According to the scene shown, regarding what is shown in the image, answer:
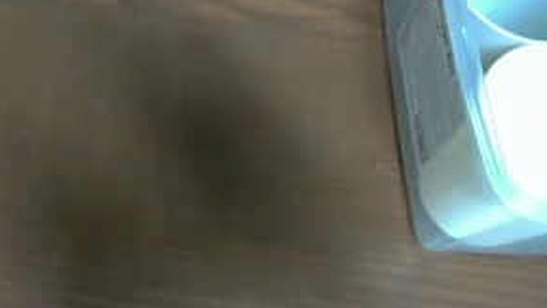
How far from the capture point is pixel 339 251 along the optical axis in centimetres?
31.2

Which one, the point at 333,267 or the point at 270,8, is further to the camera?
the point at 270,8

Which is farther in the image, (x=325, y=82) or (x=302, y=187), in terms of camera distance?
(x=325, y=82)

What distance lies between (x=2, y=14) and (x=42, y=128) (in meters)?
0.07

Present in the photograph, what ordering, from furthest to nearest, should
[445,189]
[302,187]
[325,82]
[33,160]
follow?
[325,82] → [302,187] → [33,160] → [445,189]

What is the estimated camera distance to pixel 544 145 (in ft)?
0.81

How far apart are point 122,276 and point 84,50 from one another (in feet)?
0.41

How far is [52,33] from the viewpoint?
0.33 metres

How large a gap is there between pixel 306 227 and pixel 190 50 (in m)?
0.12

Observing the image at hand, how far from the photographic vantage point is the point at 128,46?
13.09 inches

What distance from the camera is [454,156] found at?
0.26 m

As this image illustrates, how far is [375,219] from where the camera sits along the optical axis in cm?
32.2

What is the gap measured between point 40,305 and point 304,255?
0.418 ft

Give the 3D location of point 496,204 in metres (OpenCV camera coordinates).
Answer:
(0.082, 0.019, 0.239)

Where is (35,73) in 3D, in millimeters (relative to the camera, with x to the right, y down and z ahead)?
(-126, -43, 316)

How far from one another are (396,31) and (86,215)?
0.19m

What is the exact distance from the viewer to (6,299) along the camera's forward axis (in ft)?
0.89

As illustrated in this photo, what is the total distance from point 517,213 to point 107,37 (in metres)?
0.22

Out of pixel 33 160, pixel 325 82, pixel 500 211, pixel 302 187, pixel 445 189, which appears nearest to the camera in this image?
pixel 500 211

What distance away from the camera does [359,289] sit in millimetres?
306

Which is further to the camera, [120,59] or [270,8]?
[270,8]

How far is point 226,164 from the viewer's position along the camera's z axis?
0.32m

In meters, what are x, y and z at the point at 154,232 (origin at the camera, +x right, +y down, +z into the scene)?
(-0.058, 0.038, 0.296)
